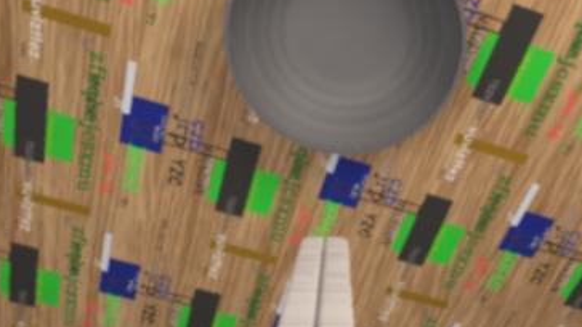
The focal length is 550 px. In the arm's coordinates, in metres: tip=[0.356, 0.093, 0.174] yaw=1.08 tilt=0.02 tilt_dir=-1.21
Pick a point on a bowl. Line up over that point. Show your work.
Bowl: pixel (345, 34)
Where the gripper would land: (351, 20)
Offset right in the picture ≈ -0.004 m
Offset up in the picture ≈ -0.009 m
Picture right, in the arm's axes = (cos(yaw), sin(yaw)) = (cos(1.08), sin(1.08)) = (0.471, 0.882)
Picture up, in the arm's axes = (-sin(yaw), cos(yaw)) = (-0.882, 0.471)
Move = offset right * picture right + offset up * picture up = -0.004 * (0.471, 0.882) + (-0.009) * (-0.882, 0.471) = (0.006, -0.008) m
Goal = tip + move = (0.356, 0.093) + (0.006, -0.008) = (0.362, 0.085) m
Length of the move = sqrt(0.006^2 + (-0.008)^2) = 0.010 m
Lined up to begin with (within 0.02 m)? 0.010 < 0.02, so yes
